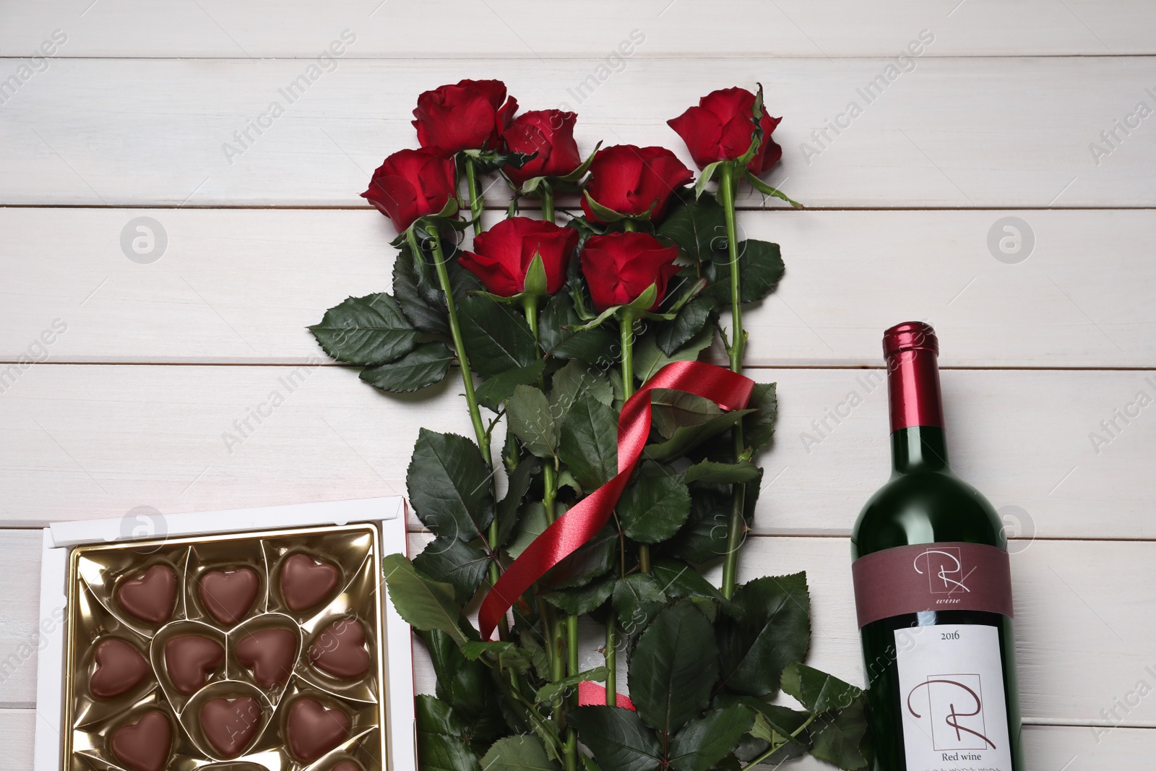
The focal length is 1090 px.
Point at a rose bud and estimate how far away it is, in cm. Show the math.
Location: (518, 253)
Opposite edges: (462, 265), (577, 244)
Apparent span = sqrt((577 - 462)^2 + (265 - 244)^2) = 117 px
Actual span: about 6.1 cm
Distance = focal length * actual span / apparent span = 1090 * 6.1 / 117 = 56.8 cm
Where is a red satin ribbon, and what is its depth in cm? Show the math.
Location: (610, 491)
Opposite edges: (477, 623), (714, 364)
Apparent span = sqrt((714 - 477)^2 + (623 - 364)^2) = 351 px
Actual span: about 17.4 cm
Distance = focal length * actual span / apparent span = 1090 * 17.4 / 351 = 54.0 cm
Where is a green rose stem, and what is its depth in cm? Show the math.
Location: (737, 366)
Opposite edges: (733, 162), (733, 592)
Apparent span = 592 - 162 = 430 px
Actual span: about 22.8 cm
Distance = focal length * actual span / apparent span = 1090 * 22.8 / 430 = 57.8 cm
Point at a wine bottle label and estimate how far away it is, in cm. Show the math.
Location: (932, 580)
Opposite edges: (855, 584), (1011, 574)
Apparent span = sqrt((1011 - 855)^2 + (584 - 574)^2) = 156 px
Actual span: about 7.3 cm
Distance = focal length * actual span / apparent span = 1090 * 7.3 / 156 = 51.0 cm
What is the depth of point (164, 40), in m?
0.66
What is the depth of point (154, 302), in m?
0.63
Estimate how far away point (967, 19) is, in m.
0.66
